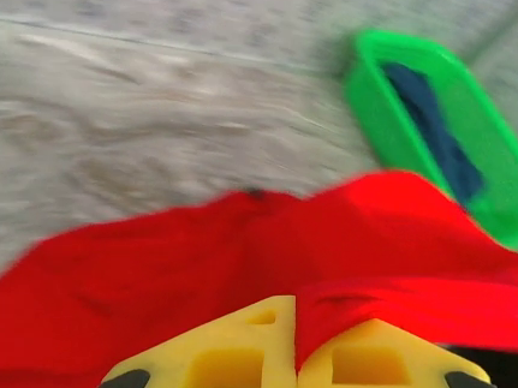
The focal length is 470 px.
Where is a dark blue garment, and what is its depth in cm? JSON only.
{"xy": [410, 84], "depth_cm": 73.4}
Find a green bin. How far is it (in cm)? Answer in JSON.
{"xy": [517, 208], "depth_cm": 74.5}
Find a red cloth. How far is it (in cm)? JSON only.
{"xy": [97, 294], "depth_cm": 37.2}
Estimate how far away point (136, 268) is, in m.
0.40
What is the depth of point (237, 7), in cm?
62.4
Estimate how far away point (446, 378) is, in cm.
6.2
